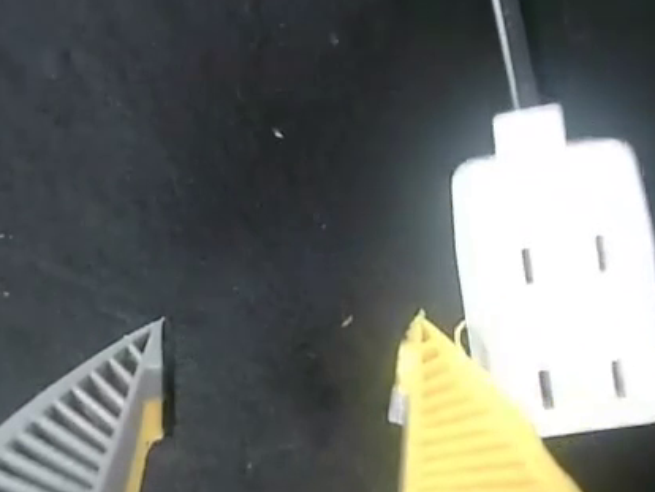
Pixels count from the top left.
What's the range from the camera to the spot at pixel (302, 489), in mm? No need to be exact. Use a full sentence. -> The depth of the spot at pixel (302, 489) is 153 millimetres.
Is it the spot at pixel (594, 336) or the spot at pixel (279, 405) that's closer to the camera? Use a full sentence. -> Of the spot at pixel (594, 336) and the spot at pixel (279, 405), the camera is closer to the spot at pixel (594, 336).
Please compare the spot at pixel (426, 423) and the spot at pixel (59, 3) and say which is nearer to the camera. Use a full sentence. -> Measured from the camera, the closer of the spot at pixel (426, 423) and the spot at pixel (59, 3) is the spot at pixel (426, 423).
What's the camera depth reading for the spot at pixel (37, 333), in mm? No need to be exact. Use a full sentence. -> Seen from the camera, the spot at pixel (37, 333) lies at a depth of 146 millimetres.
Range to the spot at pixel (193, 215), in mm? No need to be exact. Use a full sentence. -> The spot at pixel (193, 215) is at a depth of 143 millimetres.
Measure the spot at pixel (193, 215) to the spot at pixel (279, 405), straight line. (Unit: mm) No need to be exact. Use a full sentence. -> The estimated distance from the spot at pixel (279, 405) to the spot at pixel (193, 215) is 43 millimetres.
